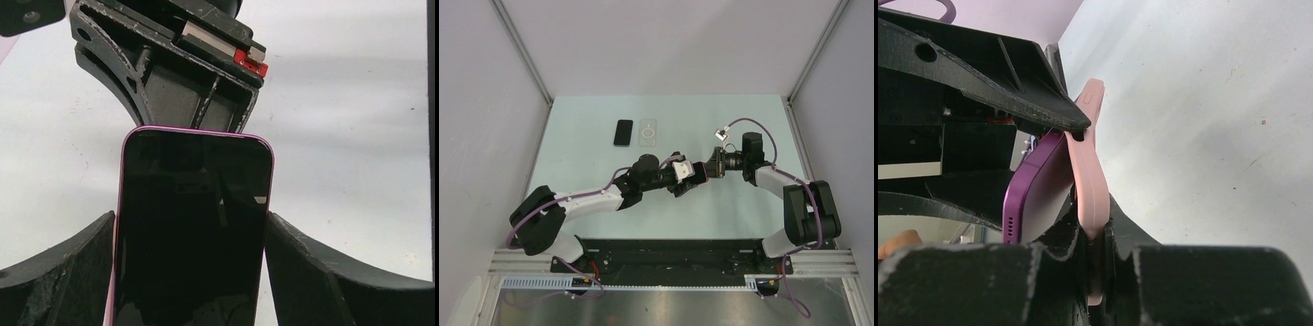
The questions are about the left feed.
How far off is the purple phone near (191, 257) from the hand's fingertips, in cm?
2.3 centimeters.
